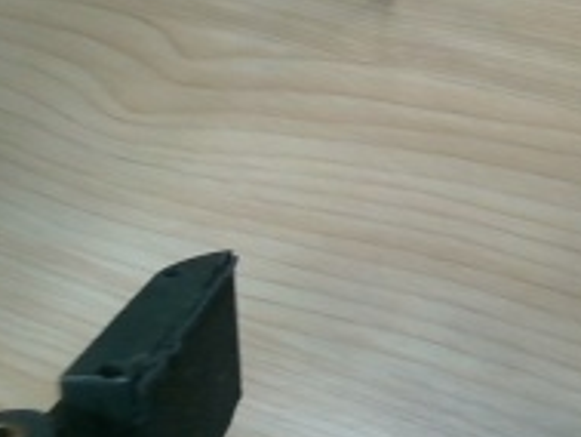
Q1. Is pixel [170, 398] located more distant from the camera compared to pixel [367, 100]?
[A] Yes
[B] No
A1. B

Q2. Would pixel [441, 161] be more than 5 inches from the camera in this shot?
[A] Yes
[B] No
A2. A

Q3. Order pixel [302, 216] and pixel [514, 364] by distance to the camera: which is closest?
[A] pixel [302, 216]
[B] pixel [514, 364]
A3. B

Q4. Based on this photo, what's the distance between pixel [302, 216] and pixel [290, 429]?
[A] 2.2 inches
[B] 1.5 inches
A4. A

